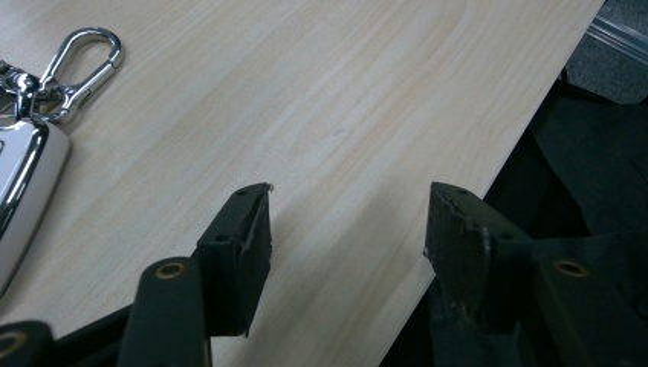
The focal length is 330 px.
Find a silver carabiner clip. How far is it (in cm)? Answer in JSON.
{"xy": [75, 95], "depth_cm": 12.5}
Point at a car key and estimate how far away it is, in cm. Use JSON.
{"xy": [34, 144], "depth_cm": 10.8}
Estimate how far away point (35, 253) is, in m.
0.110
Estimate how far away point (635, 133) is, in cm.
24.9
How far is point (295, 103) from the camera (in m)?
0.134
